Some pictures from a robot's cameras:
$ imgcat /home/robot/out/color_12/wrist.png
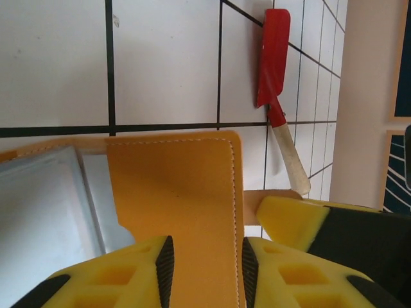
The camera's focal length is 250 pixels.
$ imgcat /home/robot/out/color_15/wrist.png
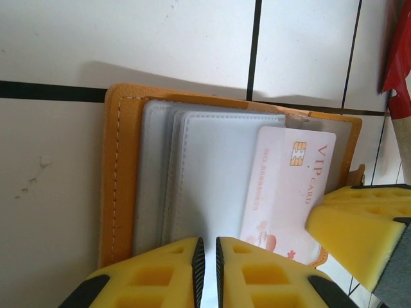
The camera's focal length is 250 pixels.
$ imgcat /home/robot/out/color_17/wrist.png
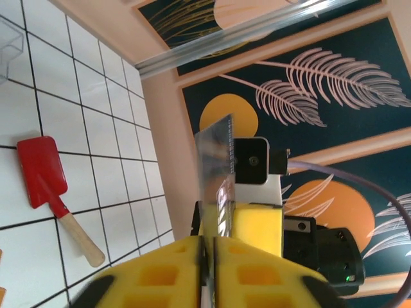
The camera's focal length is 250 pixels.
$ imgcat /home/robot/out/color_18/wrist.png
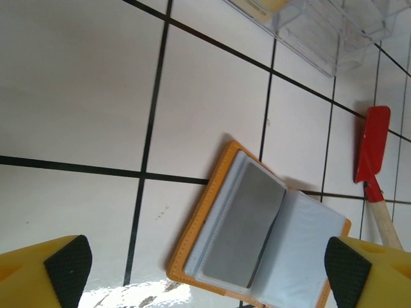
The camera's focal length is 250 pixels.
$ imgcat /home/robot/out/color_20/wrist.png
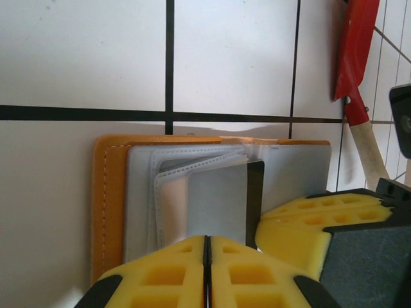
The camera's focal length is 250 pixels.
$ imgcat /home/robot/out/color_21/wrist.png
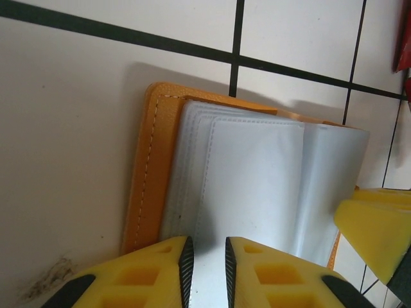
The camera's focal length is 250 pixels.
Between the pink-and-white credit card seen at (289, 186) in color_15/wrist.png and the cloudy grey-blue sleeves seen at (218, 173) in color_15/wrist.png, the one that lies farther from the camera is the pink-and-white credit card.
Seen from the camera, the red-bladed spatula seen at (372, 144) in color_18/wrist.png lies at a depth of 12 in.
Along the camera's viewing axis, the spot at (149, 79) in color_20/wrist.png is 4 in out.
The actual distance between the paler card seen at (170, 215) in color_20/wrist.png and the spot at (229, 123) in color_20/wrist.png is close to 2 in.
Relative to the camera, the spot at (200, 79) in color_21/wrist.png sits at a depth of 4 in.
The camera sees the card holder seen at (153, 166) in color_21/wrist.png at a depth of 3 in.
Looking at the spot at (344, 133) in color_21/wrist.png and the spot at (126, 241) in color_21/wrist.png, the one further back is the spot at (344, 133) in color_21/wrist.png.
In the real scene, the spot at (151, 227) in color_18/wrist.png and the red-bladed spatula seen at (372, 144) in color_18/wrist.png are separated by 11 in, point to point.
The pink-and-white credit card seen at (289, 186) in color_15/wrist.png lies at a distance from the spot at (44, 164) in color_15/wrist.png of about 4 in.
